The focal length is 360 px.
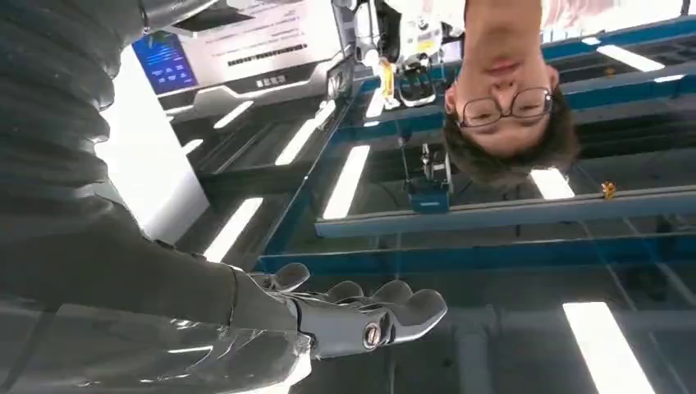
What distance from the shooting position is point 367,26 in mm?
1842

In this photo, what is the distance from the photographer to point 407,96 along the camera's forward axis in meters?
2.14

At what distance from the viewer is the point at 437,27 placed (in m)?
1.89

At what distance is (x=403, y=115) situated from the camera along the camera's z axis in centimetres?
431.1
